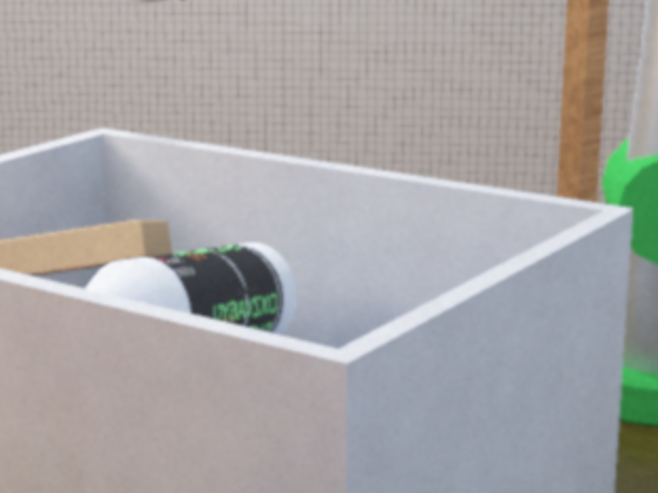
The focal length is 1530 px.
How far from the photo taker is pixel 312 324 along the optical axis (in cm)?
101.8

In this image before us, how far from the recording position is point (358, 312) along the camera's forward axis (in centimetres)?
99.5

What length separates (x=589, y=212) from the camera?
0.890 m

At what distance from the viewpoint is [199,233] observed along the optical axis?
1053 millimetres

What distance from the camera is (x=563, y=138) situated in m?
2.804

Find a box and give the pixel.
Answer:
[77,248]
